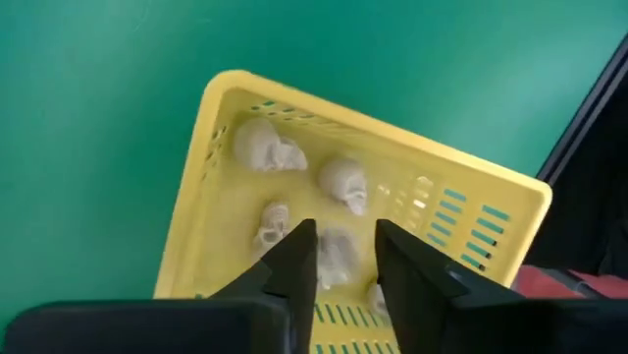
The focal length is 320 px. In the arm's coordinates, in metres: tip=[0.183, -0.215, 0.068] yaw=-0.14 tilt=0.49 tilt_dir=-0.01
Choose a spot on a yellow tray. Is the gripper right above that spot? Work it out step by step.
Yellow tray: at (469, 207)
Spot straight below the gripper: (295, 197)
Error right in the picture ≈ 0.090 m
Error up in the picture ≈ -0.013 m
Picture right, in the arm's axes = (cos(yaw), sin(yaw)) = (cos(-0.14), sin(-0.14)) = (0.990, -0.140)
Picture up, in the arm's axes = (-sin(yaw), cos(yaw)) = (0.140, 0.990)
Move = error right × picture right + error up × picture up = 0.090 × (0.990, -0.140) + (-0.013) × (0.140, 0.990) = (0.087, -0.025) m
Goal = tip + move = (0.183, -0.215) + (0.087, -0.025) = (0.270, -0.240) m
Length of the move = √(0.087² + (-0.025)²) = 0.091 m
Lined up (within 0.02 m)? 0.091 ≥ 0.02, so no
